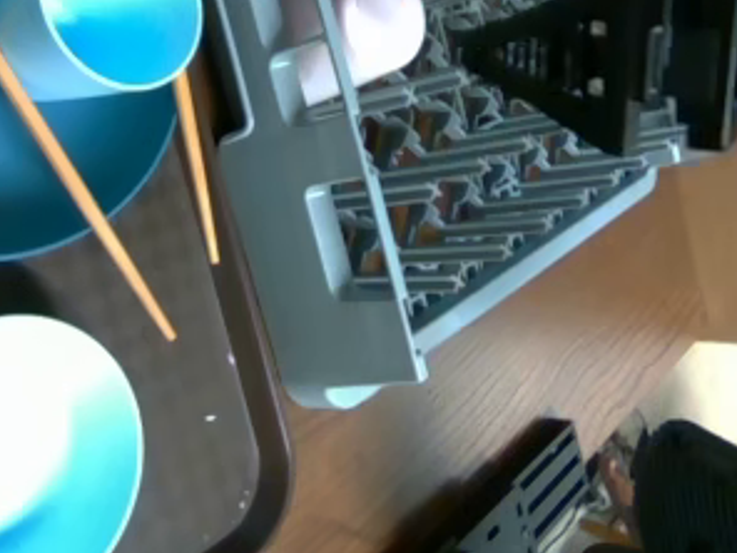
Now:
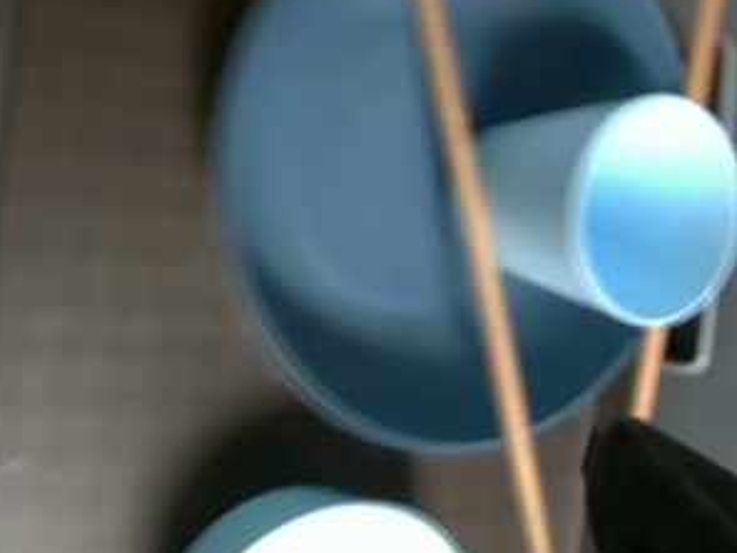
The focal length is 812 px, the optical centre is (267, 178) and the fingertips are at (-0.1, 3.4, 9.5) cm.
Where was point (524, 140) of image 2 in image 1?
out of view
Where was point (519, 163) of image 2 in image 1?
[13, 5]
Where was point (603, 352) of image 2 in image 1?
[152, 136]
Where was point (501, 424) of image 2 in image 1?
[84, 218]
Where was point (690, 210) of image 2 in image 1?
out of view
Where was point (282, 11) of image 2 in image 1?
out of view
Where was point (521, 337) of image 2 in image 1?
[73, 148]
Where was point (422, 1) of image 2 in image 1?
out of view
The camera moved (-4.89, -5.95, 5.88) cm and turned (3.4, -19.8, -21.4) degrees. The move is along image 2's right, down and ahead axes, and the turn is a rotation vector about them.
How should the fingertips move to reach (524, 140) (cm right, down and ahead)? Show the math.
Match in image 1: out of view, so can't triangulate
Depth by eye: about 29.4 cm
Right of the camera = (x - centre x) * depth / focal length = (524 - 267) * 29.4 / 812 = 9.3 cm
Down from the camera = (y - centre y) * depth / focal length = (140 - 178) * 29.4 / 812 = -1.4 cm
From the fingertips = (right, down, depth) - fingertips = (9.3, -1.4, 29.4) - (-0.1, 3.4, 9.5) = (9.4, -4.8, 19.9) cm
Would closing now pinch that exact spot? no
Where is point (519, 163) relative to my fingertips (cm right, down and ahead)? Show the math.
Match in image 1: (13, 5)
Lens distortion: small
Corrected for the turn = (13, 5) rotated by (-3.4, 19.8, 21.4) degrees = (364, 33)
Disparity in x = 364 - 519 = -155 px
Pixels from centre = 364 - 267 = 97 px
Depth = (focal length * move right - pixels from centre * move ahead) / disparity = (812 * (-4.89) - 97 * 5.88) / (-155) = (-3970.68 - 570.36) / (-155) = -4541.04 / (-155) = 29.3 cm
Right of the camera = (x - centre x) * depth / focal length = (519 - 267) * 29.3 / 812 = 9.1 cm
Down from the camera = (y - centre y) * depth / focal length = (163 - 178) * 29.3 / 812 = -0.5 cm
From the fingertips = (right, down, depth) - fingertips = (9.1, -0.5, 29.3) - (-0.1, 3.4, 9.5) = (9.2, -3.9, 19.8) cm
Would closing now pinch that exact spot? no
